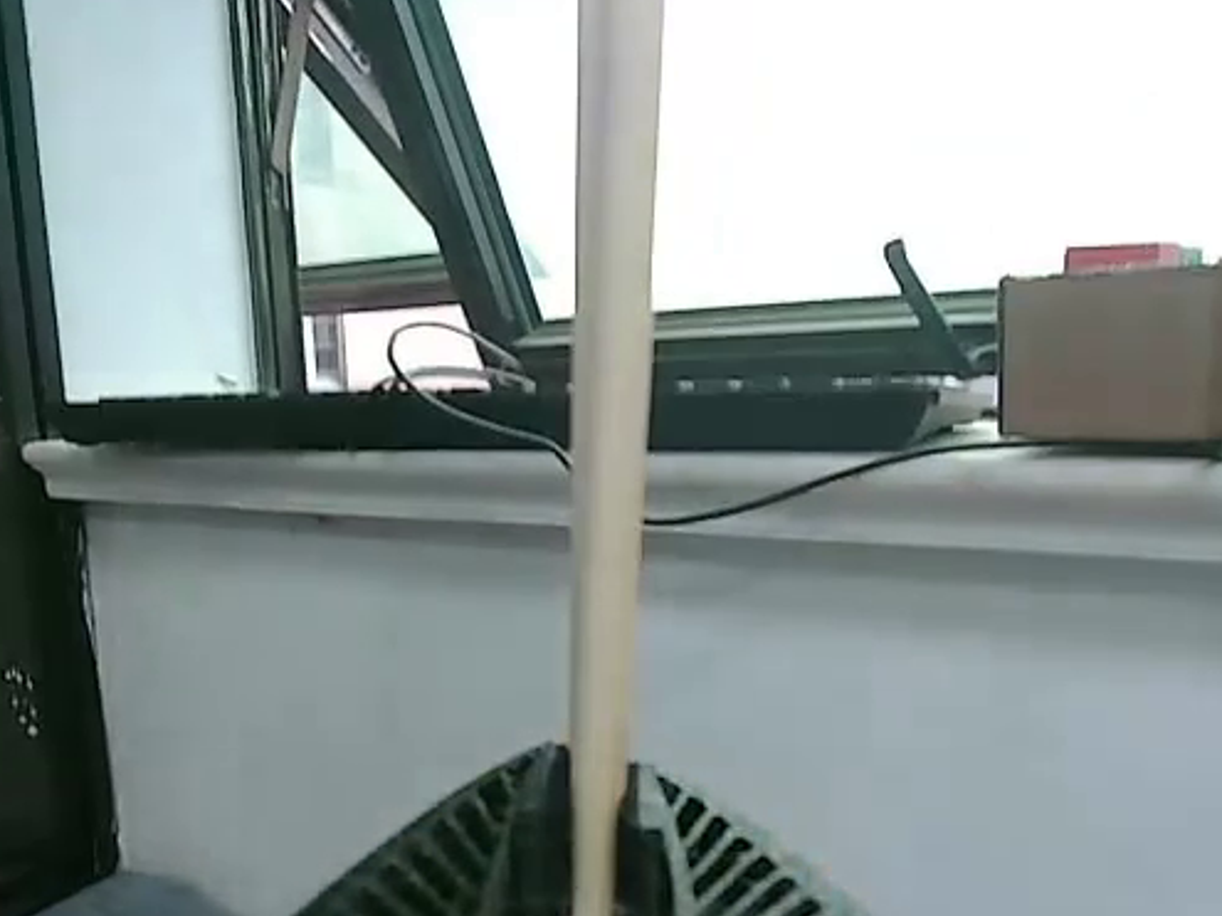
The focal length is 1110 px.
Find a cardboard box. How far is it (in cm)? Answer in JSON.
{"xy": [1215, 349], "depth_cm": 30.6}
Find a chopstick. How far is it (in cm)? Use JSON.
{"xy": [608, 423], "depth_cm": 11.3}
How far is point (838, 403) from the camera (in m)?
0.376
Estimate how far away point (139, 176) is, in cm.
67.6
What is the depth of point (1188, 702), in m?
0.361
